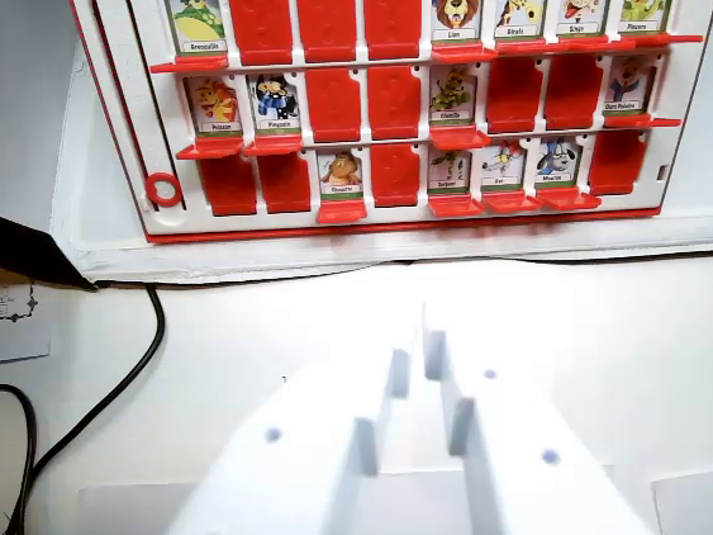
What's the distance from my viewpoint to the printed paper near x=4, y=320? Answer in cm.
28.1cm

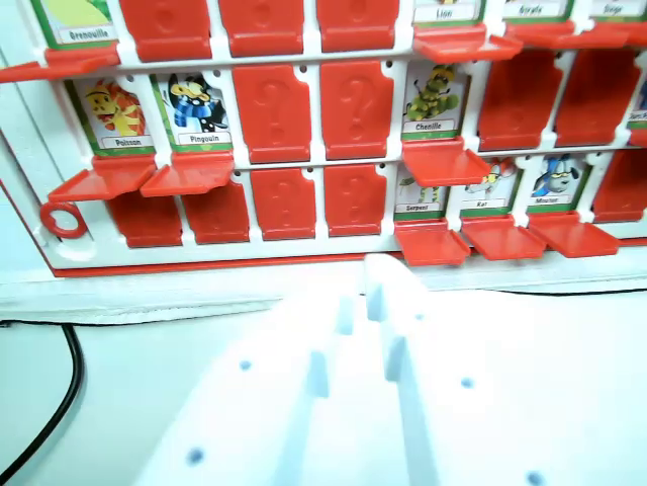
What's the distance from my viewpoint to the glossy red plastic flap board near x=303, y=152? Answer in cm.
14.6cm

